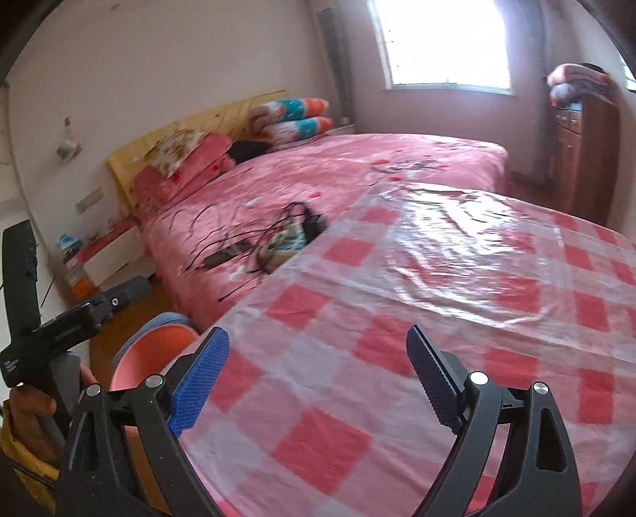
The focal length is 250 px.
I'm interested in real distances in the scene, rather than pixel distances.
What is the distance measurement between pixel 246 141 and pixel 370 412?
209.0cm

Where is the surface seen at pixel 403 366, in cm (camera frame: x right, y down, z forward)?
(6.8, 8.5, 18.1)

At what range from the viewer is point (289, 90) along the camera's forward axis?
2214 mm

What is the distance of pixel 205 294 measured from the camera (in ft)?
1.640

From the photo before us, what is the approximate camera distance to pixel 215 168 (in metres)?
1.495

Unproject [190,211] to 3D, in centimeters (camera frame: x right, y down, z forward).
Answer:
(-62.6, -24.8, 104.4)

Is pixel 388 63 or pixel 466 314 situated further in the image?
pixel 388 63

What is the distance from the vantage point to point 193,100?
1.591 metres

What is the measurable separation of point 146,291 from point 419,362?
19.8 centimetres

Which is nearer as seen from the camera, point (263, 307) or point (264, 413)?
point (264, 413)

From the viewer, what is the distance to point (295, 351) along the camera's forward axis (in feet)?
0.714

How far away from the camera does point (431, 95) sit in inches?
75.56

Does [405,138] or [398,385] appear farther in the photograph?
[405,138]

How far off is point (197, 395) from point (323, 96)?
3244 millimetres

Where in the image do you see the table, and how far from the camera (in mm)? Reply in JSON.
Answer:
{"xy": [457, 302], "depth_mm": 217}

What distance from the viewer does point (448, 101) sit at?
6.012ft

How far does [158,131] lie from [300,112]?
1.225 metres

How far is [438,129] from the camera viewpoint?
209.0 cm
